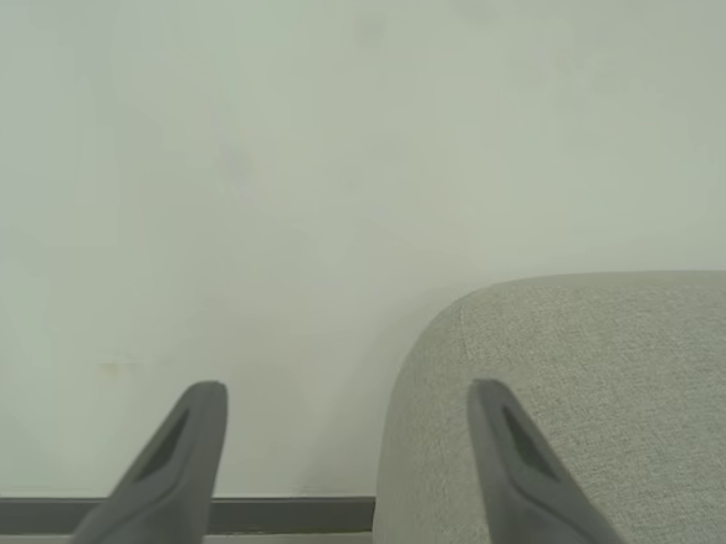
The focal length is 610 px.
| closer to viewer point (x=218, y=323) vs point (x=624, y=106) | point (x=624, y=106) |
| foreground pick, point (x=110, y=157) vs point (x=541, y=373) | point (x=541, y=373) |
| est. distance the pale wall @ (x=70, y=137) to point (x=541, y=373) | 14.6 inches |
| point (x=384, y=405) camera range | 22.0 inches |
